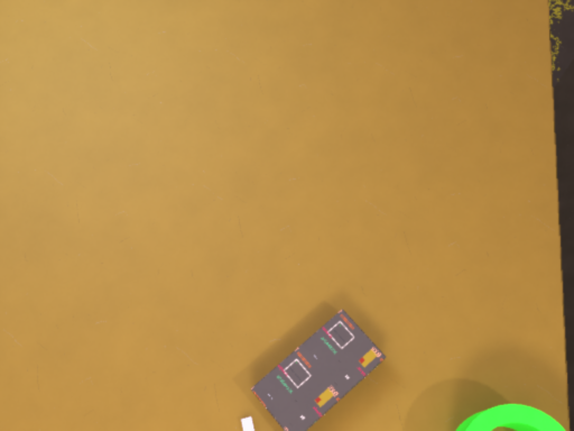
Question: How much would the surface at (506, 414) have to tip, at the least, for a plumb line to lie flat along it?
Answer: Approx. 90 degrees.

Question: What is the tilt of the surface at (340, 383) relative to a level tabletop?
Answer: Approx. 0 degrees.

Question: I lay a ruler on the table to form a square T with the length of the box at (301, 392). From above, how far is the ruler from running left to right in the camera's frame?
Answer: Approx. 51 degrees.

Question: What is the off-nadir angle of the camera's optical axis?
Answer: Approx. 22 degrees.

